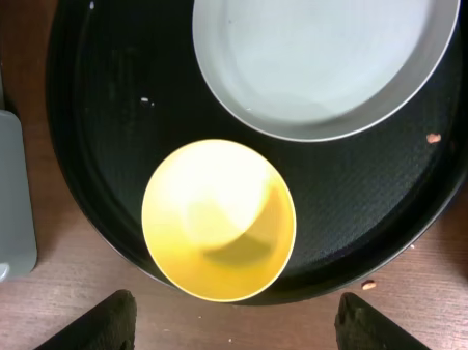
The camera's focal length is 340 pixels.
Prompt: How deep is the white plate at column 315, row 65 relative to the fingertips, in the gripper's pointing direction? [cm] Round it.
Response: I'd say 21 centimetres.

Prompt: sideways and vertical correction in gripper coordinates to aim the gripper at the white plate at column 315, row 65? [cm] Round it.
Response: You'd move 6 centimetres right and 5 centimetres up.

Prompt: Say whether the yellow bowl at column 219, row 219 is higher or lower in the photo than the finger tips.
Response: The yellow bowl at column 219, row 219 is higher in the photo.

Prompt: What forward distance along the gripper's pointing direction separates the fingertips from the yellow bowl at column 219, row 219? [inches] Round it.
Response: Estimated 7 inches.

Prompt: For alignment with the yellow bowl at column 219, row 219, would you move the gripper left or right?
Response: Hmm, left.

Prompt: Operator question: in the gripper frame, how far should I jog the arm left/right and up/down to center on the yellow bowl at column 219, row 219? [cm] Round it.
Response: Go 1 centimetre left and 8 centimetres down.

